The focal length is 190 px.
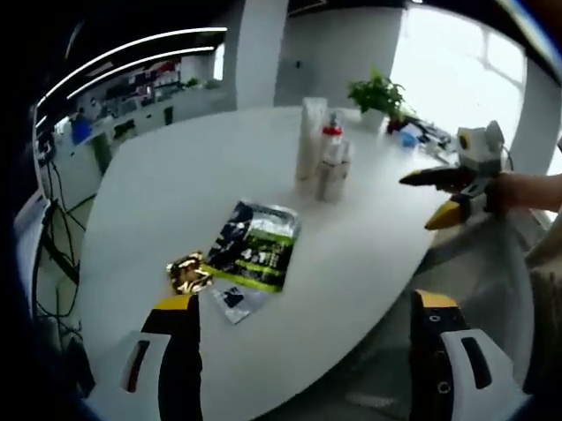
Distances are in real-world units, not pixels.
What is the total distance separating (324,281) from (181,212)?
0.27 metres

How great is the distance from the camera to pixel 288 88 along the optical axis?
2843 millimetres

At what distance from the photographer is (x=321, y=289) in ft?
0.72

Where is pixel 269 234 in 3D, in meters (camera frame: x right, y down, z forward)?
(-0.018, 0.036, 0.284)

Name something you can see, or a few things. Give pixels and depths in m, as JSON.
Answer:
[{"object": "potted plant", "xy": [376, 91], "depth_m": 0.788}, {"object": "white round table", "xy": [157, 201], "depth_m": 0.335}]

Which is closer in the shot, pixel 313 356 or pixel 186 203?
pixel 313 356

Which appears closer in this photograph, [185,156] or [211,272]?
[211,272]

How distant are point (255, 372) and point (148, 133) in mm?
1078

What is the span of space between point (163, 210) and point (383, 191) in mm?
492

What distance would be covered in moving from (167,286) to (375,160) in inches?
25.44

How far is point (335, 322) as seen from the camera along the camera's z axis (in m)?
0.18

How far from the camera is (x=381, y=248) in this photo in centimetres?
27.3

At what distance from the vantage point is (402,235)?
29.7 cm

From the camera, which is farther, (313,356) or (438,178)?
(438,178)

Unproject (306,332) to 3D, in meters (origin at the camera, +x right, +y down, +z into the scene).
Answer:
(0.025, 0.137, 0.177)

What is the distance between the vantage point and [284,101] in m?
3.04

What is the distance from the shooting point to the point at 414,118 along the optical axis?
35.97 inches

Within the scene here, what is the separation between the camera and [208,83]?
318.7 centimetres
